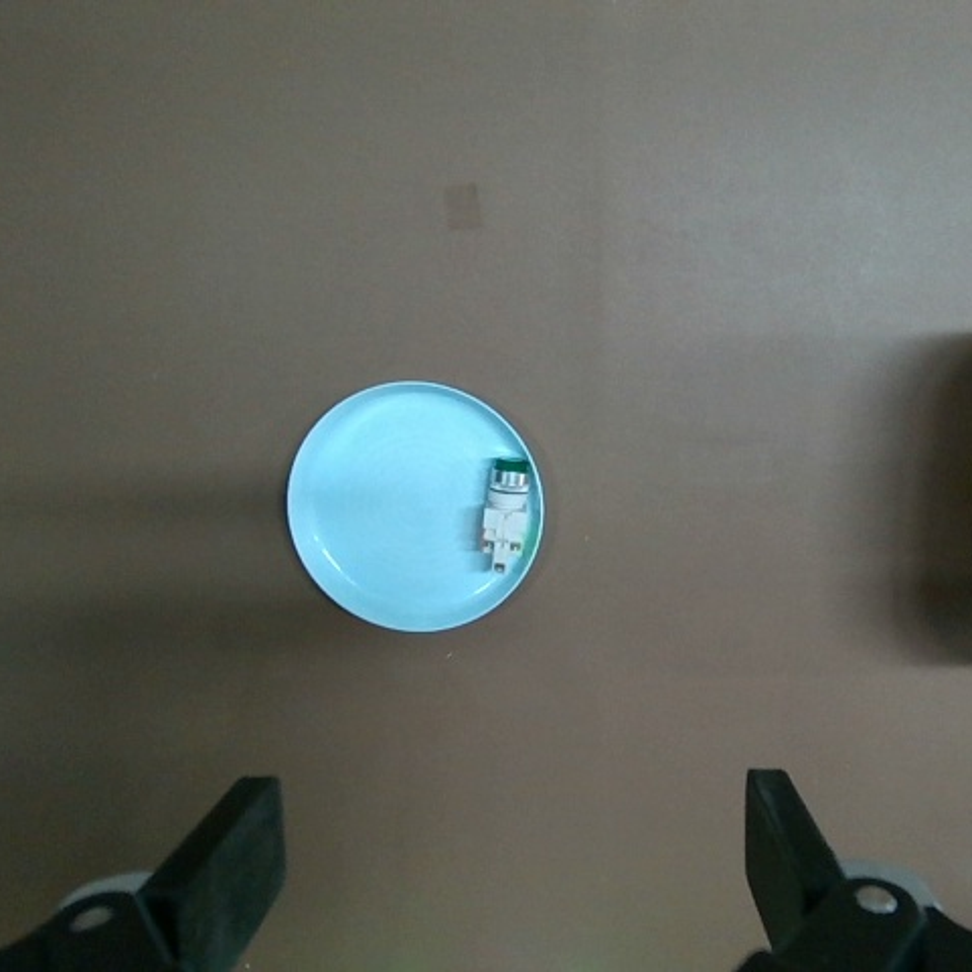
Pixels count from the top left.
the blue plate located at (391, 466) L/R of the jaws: Left.
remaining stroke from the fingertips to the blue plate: 0.419 m.
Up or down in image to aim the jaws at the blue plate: Up.
